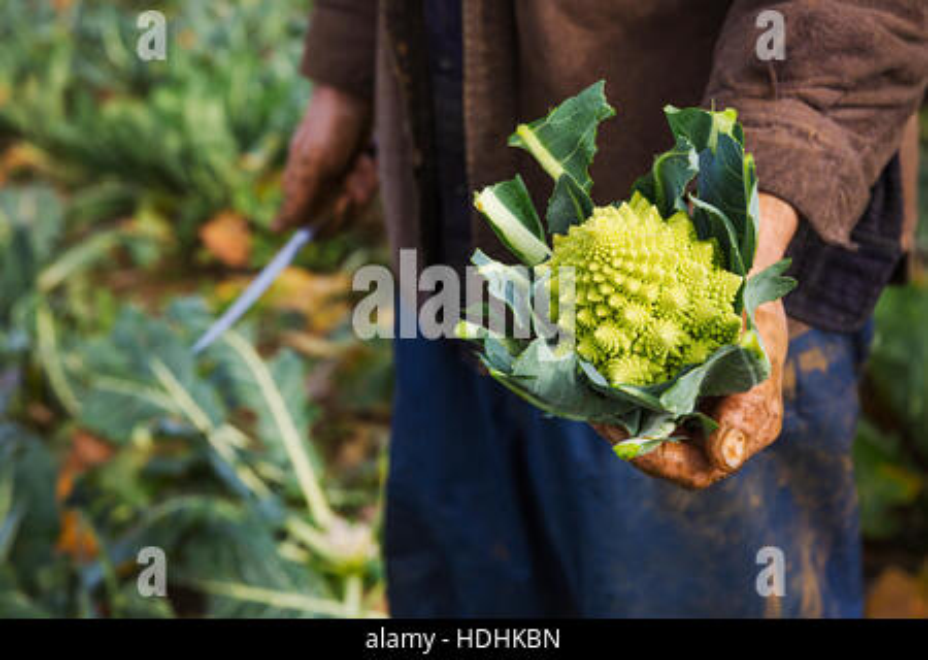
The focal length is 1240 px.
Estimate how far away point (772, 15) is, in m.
0.741
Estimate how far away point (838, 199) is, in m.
0.747
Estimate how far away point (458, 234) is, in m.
0.999
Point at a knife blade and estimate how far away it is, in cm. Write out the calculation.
Position in the image: (254, 287)
Endpoints: (194, 353), (310, 229)
Size in the image = √((310 − 194)² + (353 − 229)²) = 170 px
True size ≈ 15.0 cm
Distance from the camera = focal length × true size / size in the image = 1240 × 15.0 / 170 = 109.4 cm
